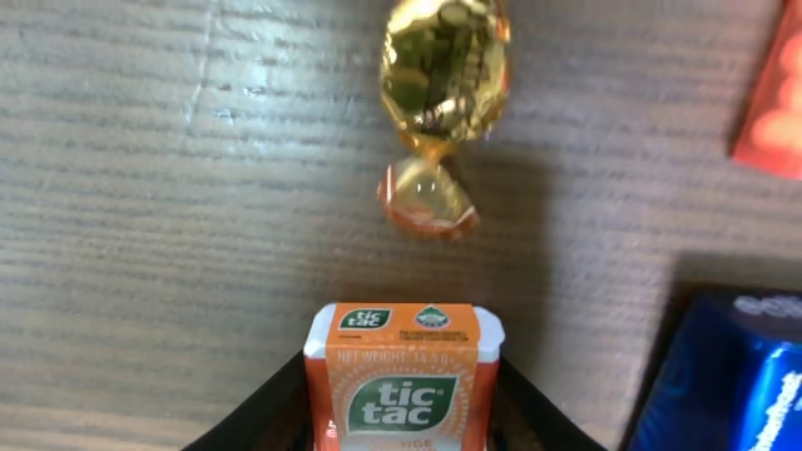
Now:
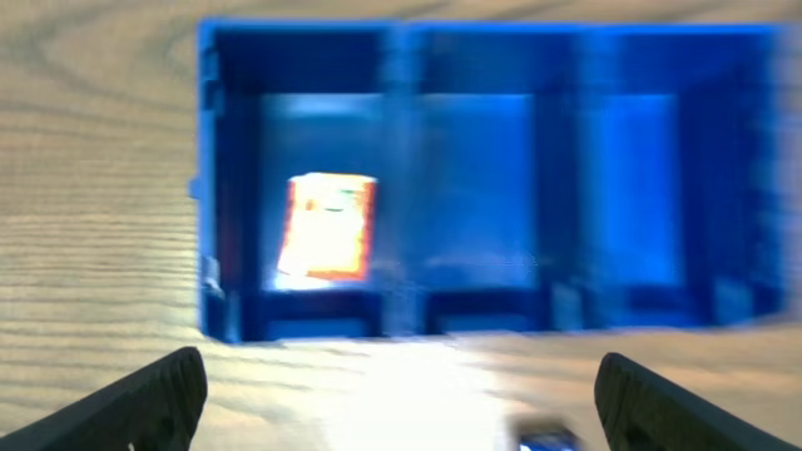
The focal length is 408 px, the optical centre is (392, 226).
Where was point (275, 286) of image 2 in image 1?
out of view
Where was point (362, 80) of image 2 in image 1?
out of view
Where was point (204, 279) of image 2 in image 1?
out of view
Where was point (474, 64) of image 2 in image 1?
out of view
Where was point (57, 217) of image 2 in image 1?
out of view
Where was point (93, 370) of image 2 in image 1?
out of view
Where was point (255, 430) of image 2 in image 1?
out of view
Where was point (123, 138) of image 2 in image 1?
out of view
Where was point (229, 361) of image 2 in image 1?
out of view
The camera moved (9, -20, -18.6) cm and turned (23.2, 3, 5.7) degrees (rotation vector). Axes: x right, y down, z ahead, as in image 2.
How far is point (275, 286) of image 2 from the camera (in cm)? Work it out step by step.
Match in image 1: out of view, so can't triangulate
Depth ≈ 27.2 cm
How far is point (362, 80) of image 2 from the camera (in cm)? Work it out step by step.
Match in image 1: out of view, so can't triangulate
Depth ≈ 26.0 cm
